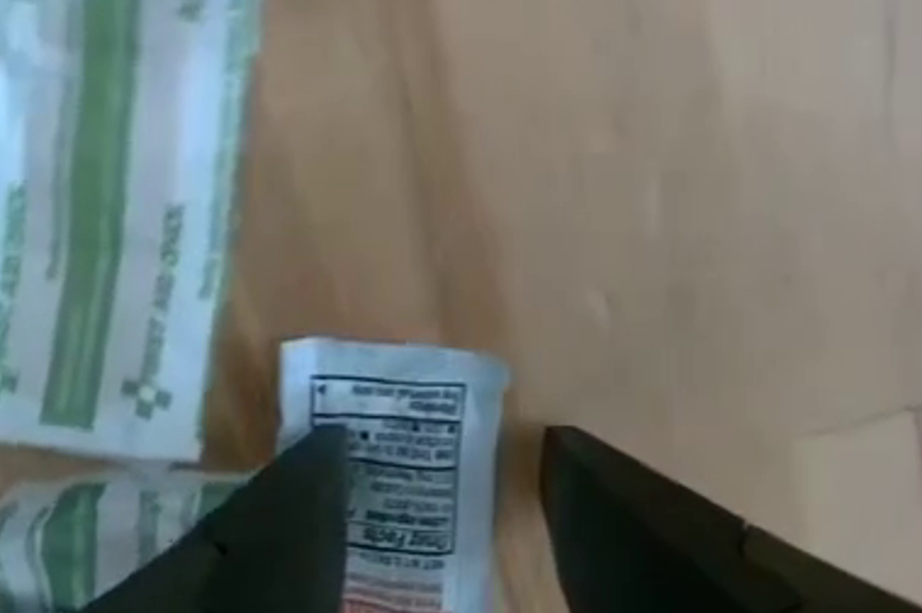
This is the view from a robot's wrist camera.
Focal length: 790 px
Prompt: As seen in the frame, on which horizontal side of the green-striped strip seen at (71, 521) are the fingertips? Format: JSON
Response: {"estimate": "right"}

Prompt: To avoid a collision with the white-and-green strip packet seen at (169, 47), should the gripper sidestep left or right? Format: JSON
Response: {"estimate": "right"}

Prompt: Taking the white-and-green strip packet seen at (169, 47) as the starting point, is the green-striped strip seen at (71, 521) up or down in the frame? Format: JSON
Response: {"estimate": "down"}

